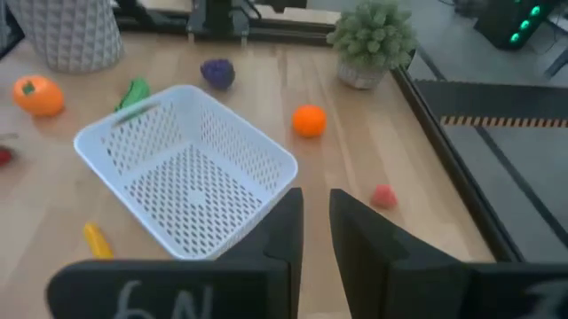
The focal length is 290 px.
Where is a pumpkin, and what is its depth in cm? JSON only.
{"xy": [38, 94], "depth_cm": 38.6}
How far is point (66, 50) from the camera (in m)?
0.450
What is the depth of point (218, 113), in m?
0.356
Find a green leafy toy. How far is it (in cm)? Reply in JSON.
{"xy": [371, 39], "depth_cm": 46.9}
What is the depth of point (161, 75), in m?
0.509
